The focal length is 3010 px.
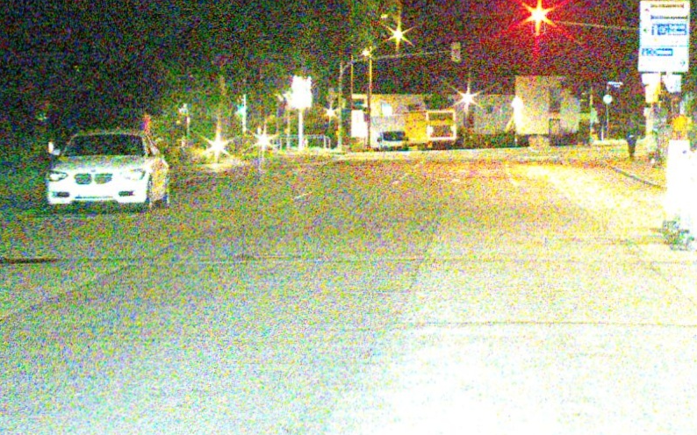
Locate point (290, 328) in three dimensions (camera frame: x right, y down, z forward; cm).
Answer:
(-41, 77, 2103)

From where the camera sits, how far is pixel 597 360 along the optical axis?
18.4 meters

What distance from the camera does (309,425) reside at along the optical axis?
1456cm

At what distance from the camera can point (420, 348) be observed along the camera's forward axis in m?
19.3

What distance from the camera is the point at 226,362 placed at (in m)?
18.0

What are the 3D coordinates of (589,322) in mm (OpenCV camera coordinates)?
(1730, 747, 21594)

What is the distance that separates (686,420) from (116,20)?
184ft

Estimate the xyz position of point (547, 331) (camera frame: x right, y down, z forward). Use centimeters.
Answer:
(137, 78, 2073)

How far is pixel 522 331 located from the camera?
66.6 feet

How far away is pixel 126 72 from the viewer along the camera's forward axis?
78517 millimetres

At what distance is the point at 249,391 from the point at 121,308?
7.59 meters

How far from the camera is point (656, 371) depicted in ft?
57.9

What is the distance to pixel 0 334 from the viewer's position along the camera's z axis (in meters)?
20.6

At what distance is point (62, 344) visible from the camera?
1973 centimetres
